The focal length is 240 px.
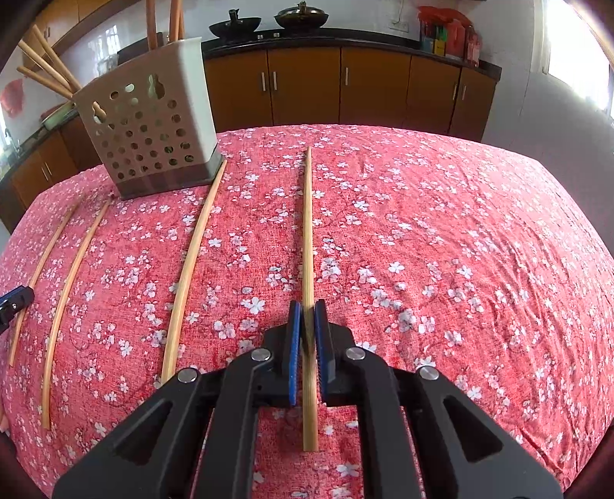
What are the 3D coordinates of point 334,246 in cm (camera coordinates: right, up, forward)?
(1.8, 0.2, 16.0)

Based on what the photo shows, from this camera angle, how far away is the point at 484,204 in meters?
0.198

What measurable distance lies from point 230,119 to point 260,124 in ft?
0.568

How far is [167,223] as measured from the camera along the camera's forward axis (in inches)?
7.08

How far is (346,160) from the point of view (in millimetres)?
237

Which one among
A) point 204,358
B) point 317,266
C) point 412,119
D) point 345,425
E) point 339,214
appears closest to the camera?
point 345,425

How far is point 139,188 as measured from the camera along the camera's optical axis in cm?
20.3

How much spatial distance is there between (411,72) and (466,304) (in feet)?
4.701

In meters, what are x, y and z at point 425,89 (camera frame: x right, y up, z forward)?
(0.704, 0.956, 1.054)

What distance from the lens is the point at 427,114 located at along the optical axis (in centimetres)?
118.9

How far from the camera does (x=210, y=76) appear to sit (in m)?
0.909

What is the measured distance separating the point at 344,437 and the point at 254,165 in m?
0.239

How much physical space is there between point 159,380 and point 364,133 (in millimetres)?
336

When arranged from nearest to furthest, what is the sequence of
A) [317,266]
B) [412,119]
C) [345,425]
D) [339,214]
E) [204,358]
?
[345,425] → [204,358] → [317,266] → [339,214] → [412,119]

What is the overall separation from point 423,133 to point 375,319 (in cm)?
32.1

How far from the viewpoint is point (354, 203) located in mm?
191

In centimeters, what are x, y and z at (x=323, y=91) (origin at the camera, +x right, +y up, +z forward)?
(9.1, 84.5, 107.2)

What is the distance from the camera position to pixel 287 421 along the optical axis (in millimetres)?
91

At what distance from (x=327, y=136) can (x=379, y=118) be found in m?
1.204

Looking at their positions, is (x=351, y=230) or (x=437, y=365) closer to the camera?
(x=437, y=365)

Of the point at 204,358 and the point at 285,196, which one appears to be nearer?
the point at 204,358

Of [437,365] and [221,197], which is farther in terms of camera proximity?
[221,197]

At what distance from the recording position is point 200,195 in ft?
0.662
